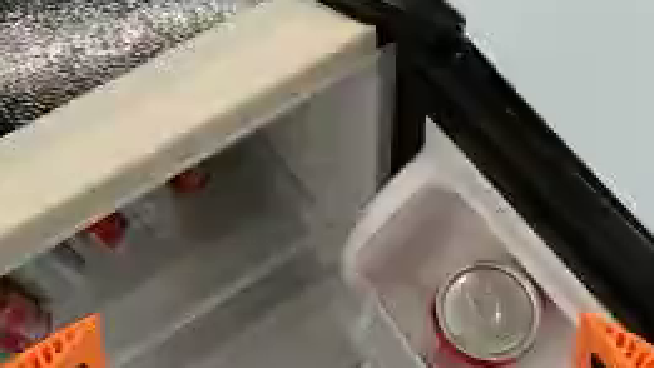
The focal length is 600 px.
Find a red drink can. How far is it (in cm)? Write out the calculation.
Pixel: (484, 319)
Edge pixels: (434, 321), (539, 326)
Span in the image = √((539 − 434)² + (326 − 321)²) = 105 px
Physical span ≈ 5.3 cm
Distance = focal length × physical span / span in the image = 600 × 5.3 / 105 = 30.3 cm
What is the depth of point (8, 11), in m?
0.32
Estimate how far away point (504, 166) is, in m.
0.28
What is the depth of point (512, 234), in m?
0.29
